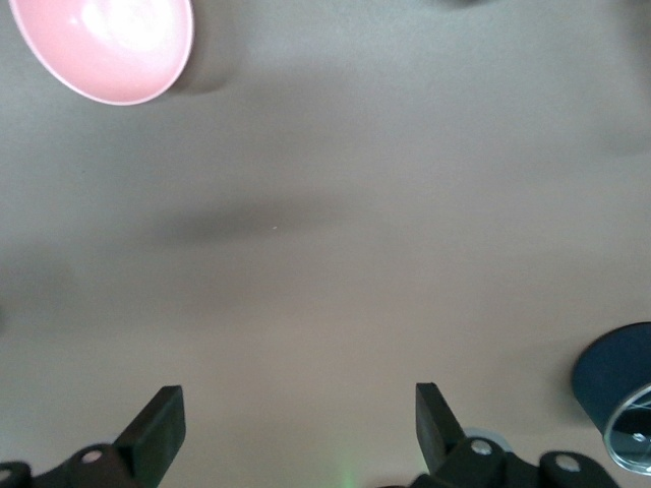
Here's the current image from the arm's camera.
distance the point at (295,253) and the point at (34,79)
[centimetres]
Around 30.4cm, point to point.
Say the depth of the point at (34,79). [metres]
Roughly 0.370m.
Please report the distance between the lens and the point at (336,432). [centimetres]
About 57.9cm.
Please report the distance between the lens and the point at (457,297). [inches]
It's about 18.5in away.
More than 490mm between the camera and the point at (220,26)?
No.
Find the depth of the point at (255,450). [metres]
It's 0.600m away.
